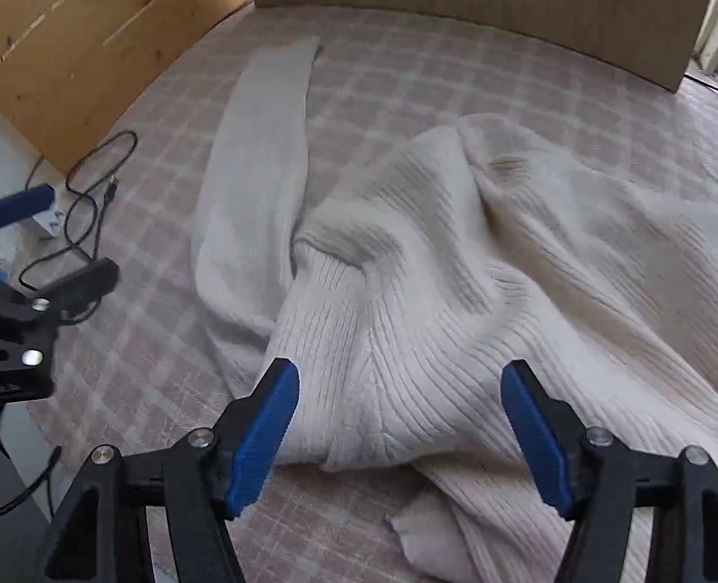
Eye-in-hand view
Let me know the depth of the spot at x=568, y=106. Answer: The camera is 262mm from the spot at x=568, y=106.
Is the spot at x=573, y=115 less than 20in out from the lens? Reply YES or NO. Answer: YES
